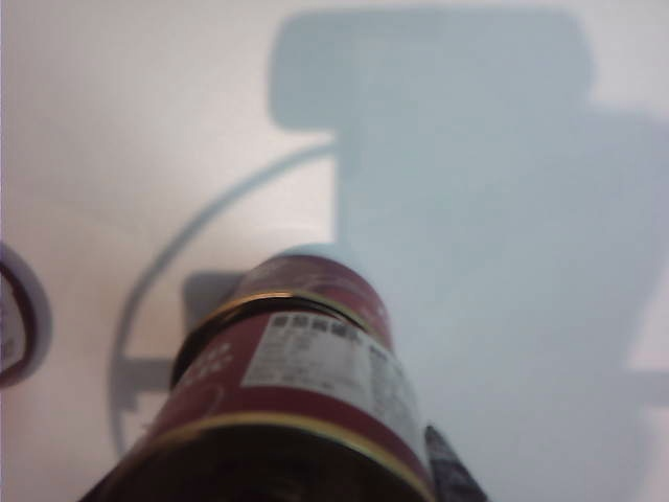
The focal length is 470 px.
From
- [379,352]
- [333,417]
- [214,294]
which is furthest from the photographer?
[214,294]

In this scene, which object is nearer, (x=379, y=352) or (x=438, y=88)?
(x=379, y=352)

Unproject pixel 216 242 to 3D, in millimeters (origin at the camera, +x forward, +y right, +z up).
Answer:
(142, -37, 2)

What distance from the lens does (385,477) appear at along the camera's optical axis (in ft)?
0.214

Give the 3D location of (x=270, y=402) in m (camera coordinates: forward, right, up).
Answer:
(0.069, -0.010, -0.022)

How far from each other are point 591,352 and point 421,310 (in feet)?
0.172

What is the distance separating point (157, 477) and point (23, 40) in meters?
0.125

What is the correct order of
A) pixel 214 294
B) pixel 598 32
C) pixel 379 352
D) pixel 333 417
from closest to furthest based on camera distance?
1. pixel 333 417
2. pixel 379 352
3. pixel 598 32
4. pixel 214 294

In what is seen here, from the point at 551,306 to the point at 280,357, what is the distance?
9.5 centimetres

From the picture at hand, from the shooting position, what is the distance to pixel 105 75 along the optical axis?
5.19 inches

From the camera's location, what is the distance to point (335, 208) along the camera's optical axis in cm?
13.7

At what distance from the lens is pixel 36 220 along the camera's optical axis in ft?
0.470

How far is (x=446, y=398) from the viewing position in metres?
0.150

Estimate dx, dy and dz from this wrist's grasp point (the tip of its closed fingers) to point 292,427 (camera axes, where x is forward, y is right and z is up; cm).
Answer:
(-3.0, 0.2, 1.3)

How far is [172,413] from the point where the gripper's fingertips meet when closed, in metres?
0.030

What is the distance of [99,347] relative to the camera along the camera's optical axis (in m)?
0.153

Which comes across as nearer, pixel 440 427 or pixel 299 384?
pixel 299 384

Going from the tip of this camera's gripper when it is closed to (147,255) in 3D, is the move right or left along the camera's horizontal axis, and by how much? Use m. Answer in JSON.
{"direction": "left", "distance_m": 0.049}

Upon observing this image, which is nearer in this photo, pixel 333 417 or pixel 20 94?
pixel 333 417

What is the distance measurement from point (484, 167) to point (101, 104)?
0.355 feet

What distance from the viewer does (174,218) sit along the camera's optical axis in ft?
0.462

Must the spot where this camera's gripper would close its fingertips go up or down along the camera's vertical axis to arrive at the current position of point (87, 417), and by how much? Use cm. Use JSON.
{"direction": "down", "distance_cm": 1.9}

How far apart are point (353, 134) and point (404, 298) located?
0.050m

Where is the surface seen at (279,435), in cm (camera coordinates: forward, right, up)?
(6.5, -0.8, -2.5)

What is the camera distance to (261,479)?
66 millimetres

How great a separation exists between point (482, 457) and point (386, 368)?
88mm

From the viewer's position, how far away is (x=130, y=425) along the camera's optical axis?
16.0cm
